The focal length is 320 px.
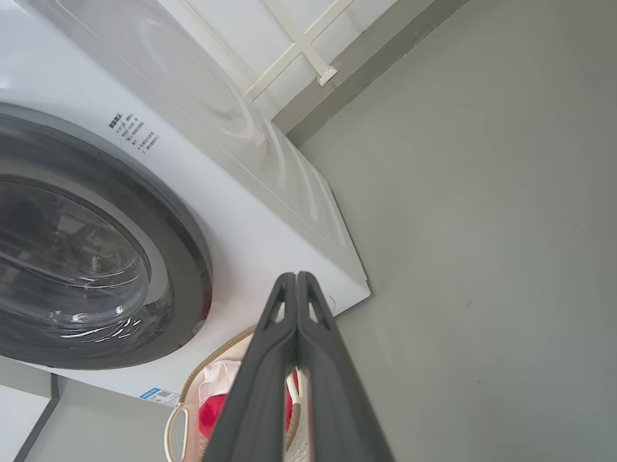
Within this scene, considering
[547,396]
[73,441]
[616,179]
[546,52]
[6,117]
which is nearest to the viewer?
[6,117]

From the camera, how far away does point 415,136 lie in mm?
839

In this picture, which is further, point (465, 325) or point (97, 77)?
point (465, 325)

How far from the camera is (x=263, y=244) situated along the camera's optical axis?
1.569 feet

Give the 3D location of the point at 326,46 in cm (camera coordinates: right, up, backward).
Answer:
(6.5, 69.8, -125.3)

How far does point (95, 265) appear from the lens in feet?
1.633

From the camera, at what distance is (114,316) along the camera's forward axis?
1.777ft

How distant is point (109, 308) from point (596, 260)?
0.765 metres

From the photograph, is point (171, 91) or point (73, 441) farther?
point (73, 441)

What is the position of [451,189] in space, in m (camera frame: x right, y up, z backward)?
(0.286, 0.083, -0.667)

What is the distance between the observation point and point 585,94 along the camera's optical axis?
597 millimetres

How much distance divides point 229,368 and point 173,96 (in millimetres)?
448

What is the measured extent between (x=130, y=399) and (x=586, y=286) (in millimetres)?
1261

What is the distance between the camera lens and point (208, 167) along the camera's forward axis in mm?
389

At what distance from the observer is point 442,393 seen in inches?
17.90

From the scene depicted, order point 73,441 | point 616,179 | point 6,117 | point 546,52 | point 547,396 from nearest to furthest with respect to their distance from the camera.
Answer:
1. point 6,117
2. point 547,396
3. point 616,179
4. point 546,52
5. point 73,441

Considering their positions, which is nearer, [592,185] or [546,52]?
[592,185]

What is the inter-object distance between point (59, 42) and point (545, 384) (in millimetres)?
655

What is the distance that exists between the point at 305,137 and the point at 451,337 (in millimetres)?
924

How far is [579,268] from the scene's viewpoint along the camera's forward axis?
1.456ft

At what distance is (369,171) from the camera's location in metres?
0.877

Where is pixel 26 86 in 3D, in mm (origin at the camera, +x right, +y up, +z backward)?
(-287, 149, -304)

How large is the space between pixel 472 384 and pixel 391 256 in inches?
11.17
